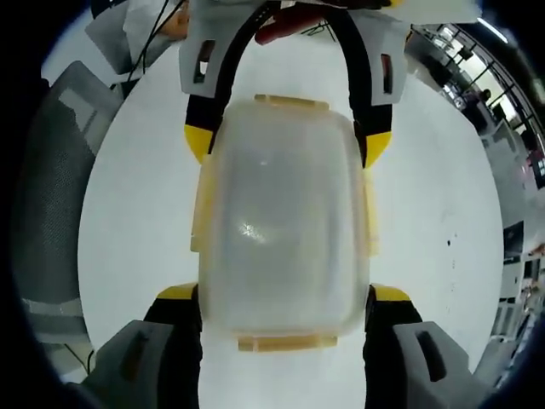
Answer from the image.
The camera's distance to the spot at (185, 146) comes out to 18 cm.
The camera's distance to the spot at (180, 180) comes out to 17 cm.
The camera's distance to the spot at (266, 77) comes out to 22 cm.
The camera's distance to the spot at (410, 141) comes out to 23 cm.
The camera's distance to the spot at (198, 88) comes out to 7 cm.
